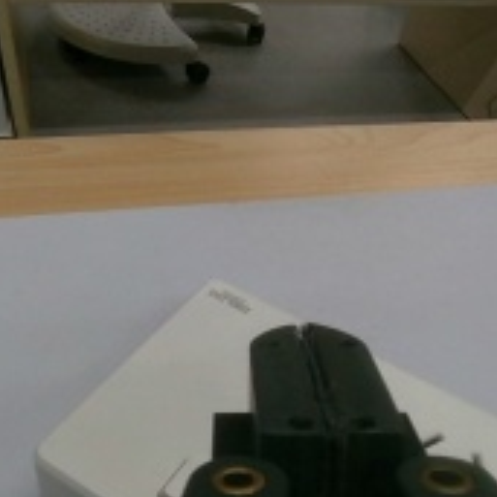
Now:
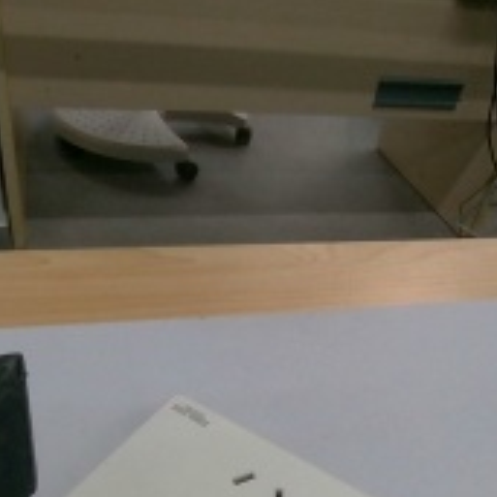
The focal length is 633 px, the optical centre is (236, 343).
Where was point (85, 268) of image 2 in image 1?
[100, 156]
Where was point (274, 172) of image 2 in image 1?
[290, 73]
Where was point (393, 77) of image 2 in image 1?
out of view
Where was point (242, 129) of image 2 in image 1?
[255, 26]
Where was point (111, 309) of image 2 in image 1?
[131, 198]
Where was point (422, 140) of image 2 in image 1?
[449, 33]
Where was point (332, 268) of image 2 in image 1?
[371, 152]
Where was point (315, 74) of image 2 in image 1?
out of view
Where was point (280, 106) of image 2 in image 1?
out of view
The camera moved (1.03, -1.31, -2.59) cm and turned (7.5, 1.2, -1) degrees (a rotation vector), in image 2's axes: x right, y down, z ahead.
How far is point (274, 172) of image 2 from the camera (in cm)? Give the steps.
Same point in image 1: (290, 73)
Lens distortion: small
Without the rotation = (290, 73) rotated by (-7.5, -1.2, 1) degrees = (278, 167)
Disparity in y = 167 - 172 = -5 px, too small to triangulate
Estimated depth ≈ 190.4 cm
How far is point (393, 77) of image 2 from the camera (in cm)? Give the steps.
Same point in image 1: out of view, so can't triangulate
Estimated depth ≈ 138.3 cm
